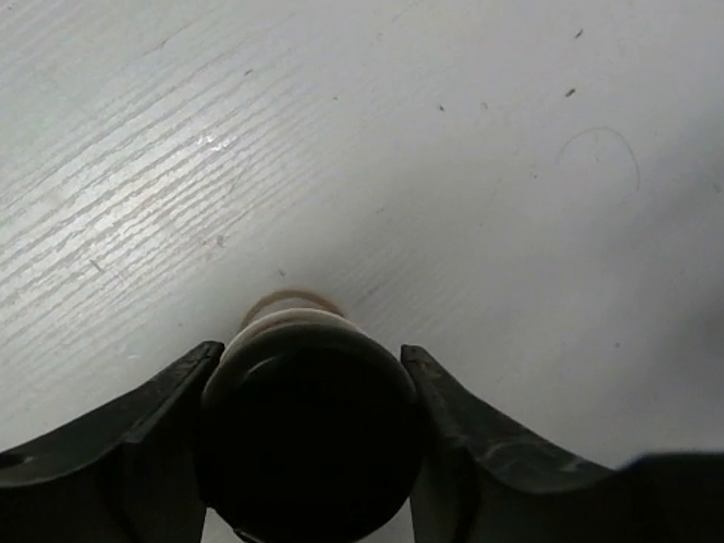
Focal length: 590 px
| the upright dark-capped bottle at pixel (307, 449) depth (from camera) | 10 centimetres |
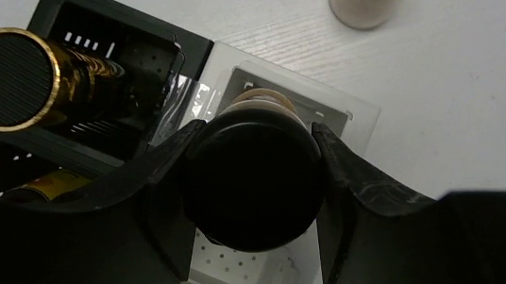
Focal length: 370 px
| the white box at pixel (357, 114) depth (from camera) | 22 centimetres |
